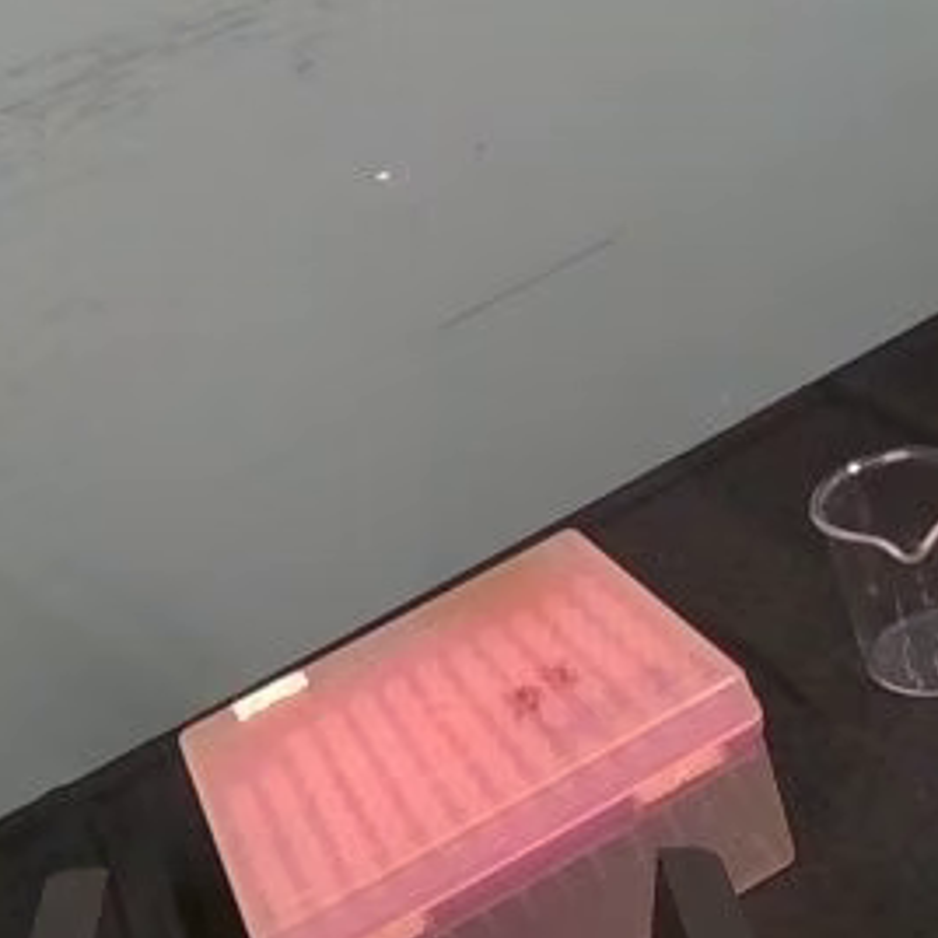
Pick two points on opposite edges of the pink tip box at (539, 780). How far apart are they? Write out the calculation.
Real size ~ 11.6 cm
Edge pixels: (249, 934), (744, 673)
Apparent size = sqrt((744 - 249)**2 + (934 - 673)**2) = 560 px
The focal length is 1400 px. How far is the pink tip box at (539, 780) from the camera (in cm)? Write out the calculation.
Distance = focal length * real size / apparent size = 1400 * 11.6 / 560 = 29.0 cm
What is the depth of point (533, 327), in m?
0.709
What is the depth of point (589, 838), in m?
0.286
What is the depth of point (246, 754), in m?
0.344
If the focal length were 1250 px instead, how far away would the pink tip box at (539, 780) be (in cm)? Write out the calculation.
Distance = focal length * real size / apparent size = 1250 * 11.6 / 560 = 25.9 cm
